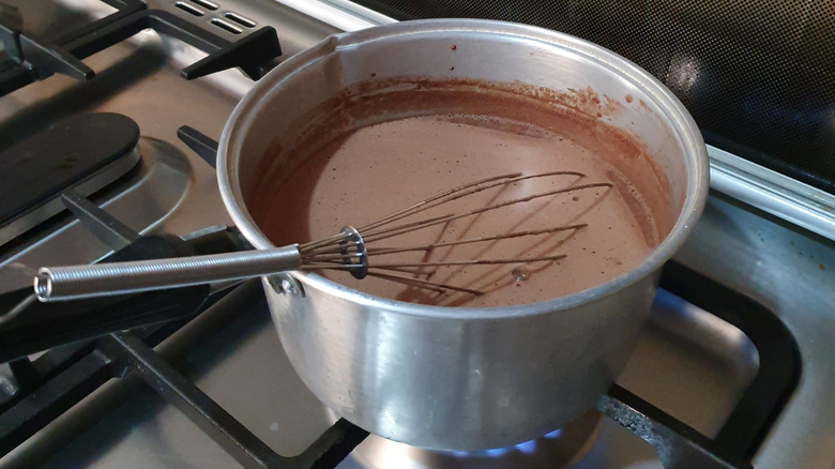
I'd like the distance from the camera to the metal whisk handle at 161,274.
Close to 372mm.
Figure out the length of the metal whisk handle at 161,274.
close to 87mm
